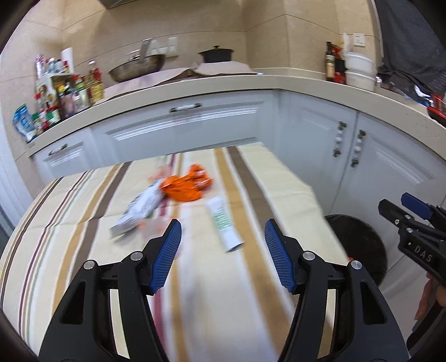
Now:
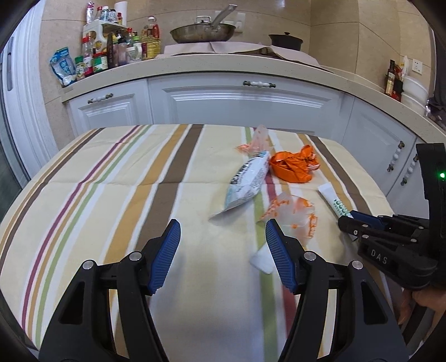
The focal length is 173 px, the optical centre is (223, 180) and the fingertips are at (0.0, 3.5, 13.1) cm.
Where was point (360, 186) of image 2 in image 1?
[269, 188]
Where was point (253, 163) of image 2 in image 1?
[145, 193]
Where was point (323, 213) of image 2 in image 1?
[206, 226]
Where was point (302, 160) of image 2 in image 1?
[186, 181]
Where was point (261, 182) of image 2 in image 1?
[149, 208]
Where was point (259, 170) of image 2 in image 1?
[148, 198]
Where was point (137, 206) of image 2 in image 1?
[76, 239]
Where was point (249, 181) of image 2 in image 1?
[138, 209]
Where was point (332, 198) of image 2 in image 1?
[213, 212]
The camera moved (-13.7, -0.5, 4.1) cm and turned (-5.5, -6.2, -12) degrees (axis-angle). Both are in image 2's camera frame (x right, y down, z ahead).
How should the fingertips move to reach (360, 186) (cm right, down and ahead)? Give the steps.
Same point in image 1: (269, 188)
Lens distortion: too large to triangulate
Depth by eye ≈ 23.6 cm
Right of the camera ≈ 24.2 cm
Down from the camera ≈ 1.1 cm
From the fingertips = (right, down, depth) − fingertips = (24.2, 1.1, 23.6) − (0.0, 3.5, 13.1) = (24.2, -2.4, 10.5) cm
Between the fingers? no
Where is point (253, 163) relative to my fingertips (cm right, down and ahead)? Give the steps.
Same point in image 1: (145, 193)
Lens distortion: too large to triangulate
Depth by eye ≈ 22.5 cm
Right of the camera = (x − centre x) × depth / focal length = (253 − 223) × 22.5 / 173 = 3.9 cm
Down from the camera = (y − centre y) × depth / focal length = (163 − 180) × 22.5 / 173 = -2.2 cm
From the fingertips = (right, down, depth) − fingertips = (3.9, -2.2, 22.5) − (0.0, 3.5, 13.1) = (3.9, -5.7, 9.4) cm
Between the fingers? no
